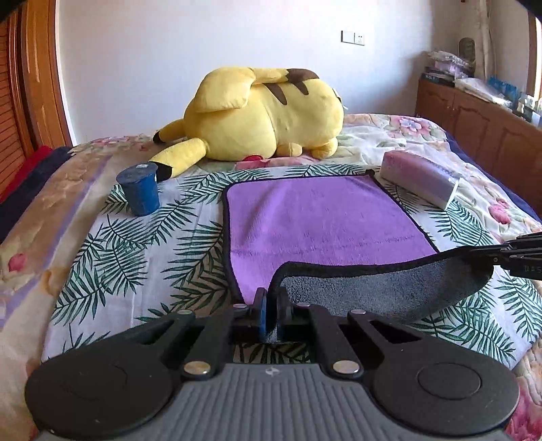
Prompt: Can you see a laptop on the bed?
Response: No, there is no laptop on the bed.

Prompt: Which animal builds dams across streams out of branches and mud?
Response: The beaver.

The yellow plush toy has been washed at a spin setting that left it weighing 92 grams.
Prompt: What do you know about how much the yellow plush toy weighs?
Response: The yellow plush toy weighs 92 grams.

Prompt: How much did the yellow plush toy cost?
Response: Can't tell from the photo.

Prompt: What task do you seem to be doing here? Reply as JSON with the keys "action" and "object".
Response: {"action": "folding", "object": "purple cloth"}

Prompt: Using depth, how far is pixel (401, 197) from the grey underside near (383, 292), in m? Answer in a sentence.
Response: A string stretched from pixel (401, 197) to the grey underside near (383, 292) would measure 0.298 m.

